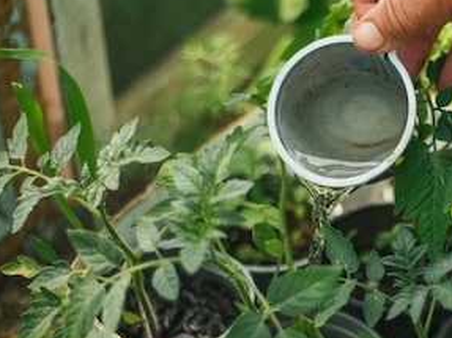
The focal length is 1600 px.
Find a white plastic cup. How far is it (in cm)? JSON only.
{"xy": [340, 113], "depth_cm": 81.8}
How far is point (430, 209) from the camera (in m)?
0.778
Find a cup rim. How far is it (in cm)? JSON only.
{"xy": [359, 176], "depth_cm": 76.1}
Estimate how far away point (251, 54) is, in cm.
123.2
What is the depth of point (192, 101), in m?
1.104
